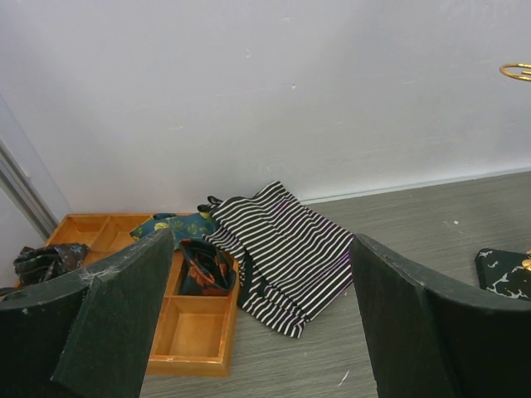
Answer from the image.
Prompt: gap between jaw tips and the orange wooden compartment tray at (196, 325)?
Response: 37.4 centimetres.

